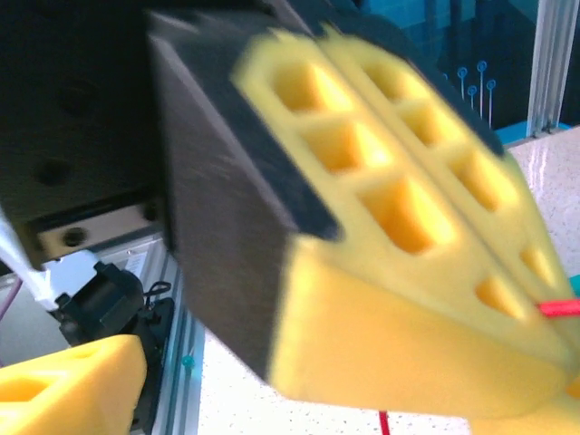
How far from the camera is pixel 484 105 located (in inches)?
26.56

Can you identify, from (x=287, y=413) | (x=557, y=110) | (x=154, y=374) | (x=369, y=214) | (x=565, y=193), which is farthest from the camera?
(x=557, y=110)

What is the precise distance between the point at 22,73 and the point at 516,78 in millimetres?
793

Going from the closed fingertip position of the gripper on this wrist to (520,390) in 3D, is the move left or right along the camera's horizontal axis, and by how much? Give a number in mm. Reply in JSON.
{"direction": "right", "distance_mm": 28}

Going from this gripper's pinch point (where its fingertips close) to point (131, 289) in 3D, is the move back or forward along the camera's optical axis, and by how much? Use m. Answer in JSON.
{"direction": "forward", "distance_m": 0.308}

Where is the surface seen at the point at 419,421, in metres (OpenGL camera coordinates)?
(0.116, -0.182, -0.319)

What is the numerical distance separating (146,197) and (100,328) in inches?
13.77

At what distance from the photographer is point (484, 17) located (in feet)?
1.939

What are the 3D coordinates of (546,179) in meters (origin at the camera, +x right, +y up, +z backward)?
(0.390, 0.063, -0.536)

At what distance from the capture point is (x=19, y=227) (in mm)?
72

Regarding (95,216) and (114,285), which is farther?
(114,285)

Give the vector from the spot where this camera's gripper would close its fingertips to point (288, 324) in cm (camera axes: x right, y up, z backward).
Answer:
(-0.2, 2.1, 4.7)

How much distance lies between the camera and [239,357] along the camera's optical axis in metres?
0.063

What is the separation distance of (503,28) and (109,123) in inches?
29.05

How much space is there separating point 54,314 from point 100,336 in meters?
0.053

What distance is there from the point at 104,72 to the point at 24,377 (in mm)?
63

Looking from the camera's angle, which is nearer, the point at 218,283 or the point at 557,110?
the point at 218,283

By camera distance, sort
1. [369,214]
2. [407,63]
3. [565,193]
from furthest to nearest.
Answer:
[565,193] → [407,63] → [369,214]

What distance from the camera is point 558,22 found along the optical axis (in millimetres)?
589

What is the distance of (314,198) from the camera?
0.041m

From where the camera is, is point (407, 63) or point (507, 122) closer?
point (407, 63)

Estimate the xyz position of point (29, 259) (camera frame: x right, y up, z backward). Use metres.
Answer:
(-0.060, -0.009, -0.081)

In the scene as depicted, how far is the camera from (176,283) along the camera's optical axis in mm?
582

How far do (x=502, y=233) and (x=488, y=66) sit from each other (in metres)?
0.727

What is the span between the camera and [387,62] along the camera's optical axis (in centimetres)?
6.4

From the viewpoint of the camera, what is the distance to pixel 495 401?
47mm

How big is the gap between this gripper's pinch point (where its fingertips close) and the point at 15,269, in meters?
0.378
